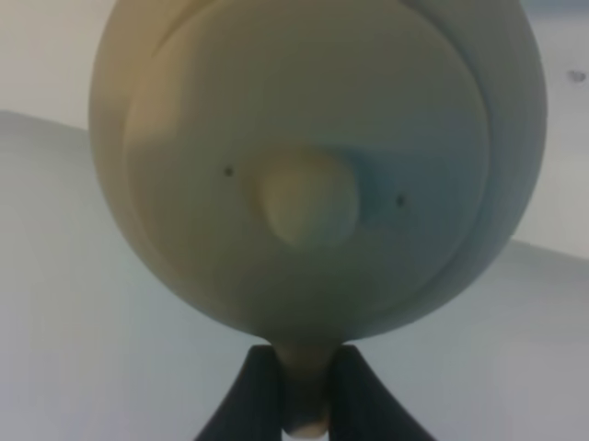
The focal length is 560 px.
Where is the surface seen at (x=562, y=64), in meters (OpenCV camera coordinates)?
(0.112, -0.064, 0.235)

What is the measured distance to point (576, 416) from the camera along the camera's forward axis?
46.0 cm

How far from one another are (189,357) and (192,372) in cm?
1.3

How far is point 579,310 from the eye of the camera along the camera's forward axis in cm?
47.3

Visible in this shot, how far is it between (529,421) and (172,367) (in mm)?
297

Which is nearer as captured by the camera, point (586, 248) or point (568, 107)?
point (568, 107)

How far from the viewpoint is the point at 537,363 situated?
46.6 centimetres

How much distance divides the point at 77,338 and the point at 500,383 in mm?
342

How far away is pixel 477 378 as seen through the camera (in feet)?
1.501

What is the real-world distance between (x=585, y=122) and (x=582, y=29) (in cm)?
8.0

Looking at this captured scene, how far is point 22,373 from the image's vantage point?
0.432 metres

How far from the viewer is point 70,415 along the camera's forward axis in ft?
1.435

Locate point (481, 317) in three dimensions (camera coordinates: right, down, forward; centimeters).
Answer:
(15.6, 8.3, 46.7)

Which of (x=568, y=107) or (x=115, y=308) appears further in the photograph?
(x=115, y=308)

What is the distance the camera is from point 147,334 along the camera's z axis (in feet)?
1.566

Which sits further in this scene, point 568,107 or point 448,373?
point 448,373

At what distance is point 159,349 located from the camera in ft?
1.574

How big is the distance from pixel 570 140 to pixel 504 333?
220 mm

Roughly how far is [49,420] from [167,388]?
0.303ft

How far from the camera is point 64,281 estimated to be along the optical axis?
0.454 meters

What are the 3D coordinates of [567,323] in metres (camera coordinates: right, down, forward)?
(0.228, 0.089, 0.472)
